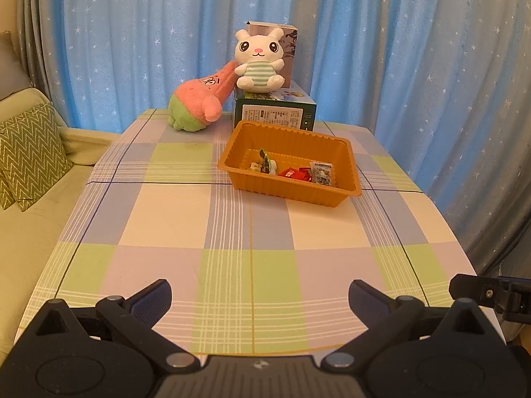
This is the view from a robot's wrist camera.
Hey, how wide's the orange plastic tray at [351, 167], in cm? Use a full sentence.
The true width of the orange plastic tray at [351, 167] is 27.3 cm.
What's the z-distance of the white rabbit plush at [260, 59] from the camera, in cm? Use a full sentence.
The white rabbit plush at [260, 59] has a depth from the camera of 59.2 cm.
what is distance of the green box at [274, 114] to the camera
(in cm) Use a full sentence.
Along the camera's viewing axis, the green box at [274, 114] is 64.8 cm out.
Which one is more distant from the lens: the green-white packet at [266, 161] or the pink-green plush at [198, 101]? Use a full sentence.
Comparing the green-white packet at [266, 161] with the pink-green plush at [198, 101], the object at greater depth is the pink-green plush.
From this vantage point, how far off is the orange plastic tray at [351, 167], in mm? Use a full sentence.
The orange plastic tray at [351, 167] sits 542 mm from the camera.
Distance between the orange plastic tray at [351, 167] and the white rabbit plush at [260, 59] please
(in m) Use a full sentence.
A string stretched from the orange plastic tray at [351, 167] to the white rabbit plush at [260, 59] would measure 0.345 m.
